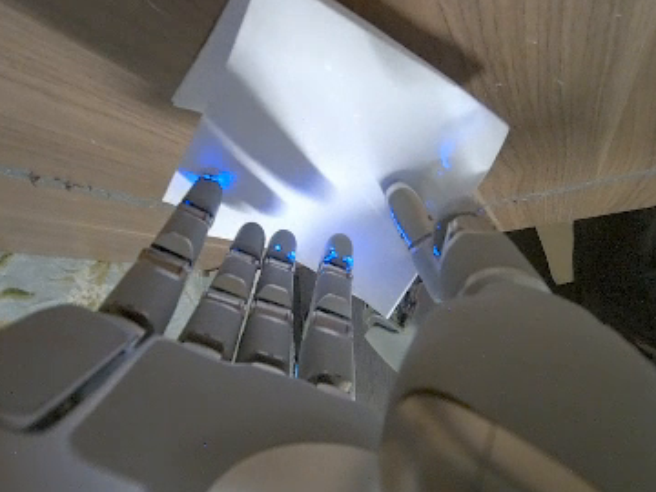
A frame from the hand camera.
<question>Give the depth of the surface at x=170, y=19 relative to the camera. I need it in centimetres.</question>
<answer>About 15.2 centimetres</answer>
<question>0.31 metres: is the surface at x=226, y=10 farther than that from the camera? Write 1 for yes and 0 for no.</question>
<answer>0</answer>
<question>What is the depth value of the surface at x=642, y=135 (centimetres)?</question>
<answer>About 31.7 centimetres</answer>
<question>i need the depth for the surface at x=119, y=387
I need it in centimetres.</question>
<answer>About 6.0 centimetres</answer>
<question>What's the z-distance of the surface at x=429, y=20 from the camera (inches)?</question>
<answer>About 6.7 inches</answer>
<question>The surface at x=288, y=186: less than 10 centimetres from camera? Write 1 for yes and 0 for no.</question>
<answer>0</answer>
